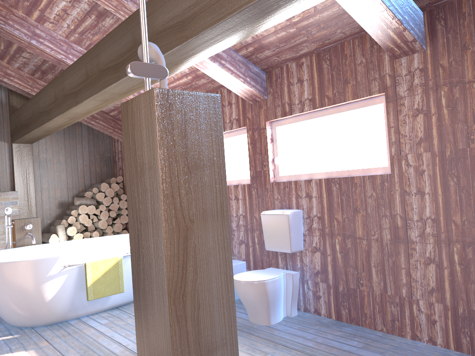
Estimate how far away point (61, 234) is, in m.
5.788
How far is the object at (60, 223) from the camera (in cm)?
604.6
